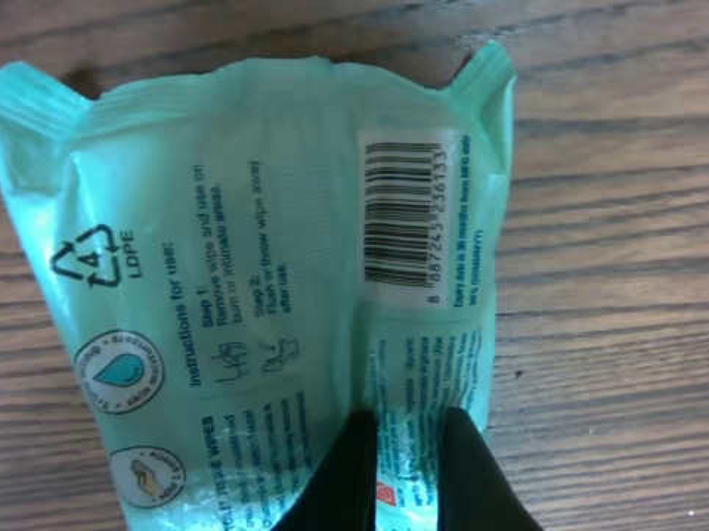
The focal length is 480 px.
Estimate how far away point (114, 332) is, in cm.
7.7
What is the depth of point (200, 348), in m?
0.080
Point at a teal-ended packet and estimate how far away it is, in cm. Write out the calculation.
Location: (257, 201)
Edges: (47, 304), (493, 284)
Apparent span = sqrt((493 - 47)^2 + (304 - 284)^2) = 446 px
True span ≈ 7.4 cm
Depth = focal length * true span / apparent span = 480 * 7.4 / 446 = 8.0 cm
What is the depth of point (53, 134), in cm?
7.4
